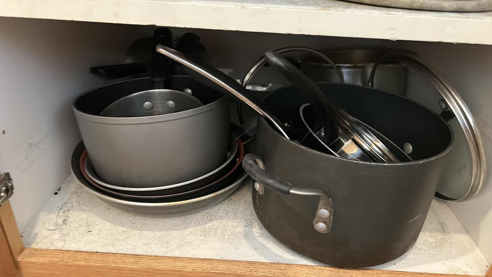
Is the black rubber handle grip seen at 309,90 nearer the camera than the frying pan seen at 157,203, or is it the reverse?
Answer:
black rubber handle grip
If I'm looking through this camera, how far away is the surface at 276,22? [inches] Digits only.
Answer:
19.1
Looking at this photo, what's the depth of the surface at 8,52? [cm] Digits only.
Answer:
56.4
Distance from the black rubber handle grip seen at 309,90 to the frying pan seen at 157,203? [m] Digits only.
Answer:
0.254
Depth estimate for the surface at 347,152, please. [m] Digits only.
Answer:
0.606
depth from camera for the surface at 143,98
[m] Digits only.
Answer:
0.689
